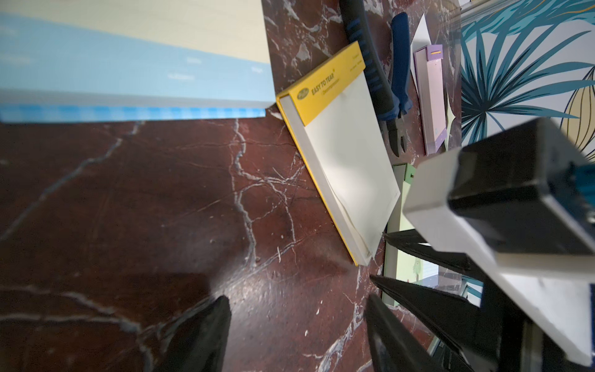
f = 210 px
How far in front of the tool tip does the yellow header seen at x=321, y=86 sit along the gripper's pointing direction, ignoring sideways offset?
around 0.08 meters

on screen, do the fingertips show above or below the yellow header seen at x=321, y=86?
below

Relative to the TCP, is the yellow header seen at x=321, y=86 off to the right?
yes

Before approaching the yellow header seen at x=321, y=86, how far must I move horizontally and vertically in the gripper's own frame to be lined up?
right by 0.02 meters, then up by 0.08 meters

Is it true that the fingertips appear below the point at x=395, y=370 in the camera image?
no

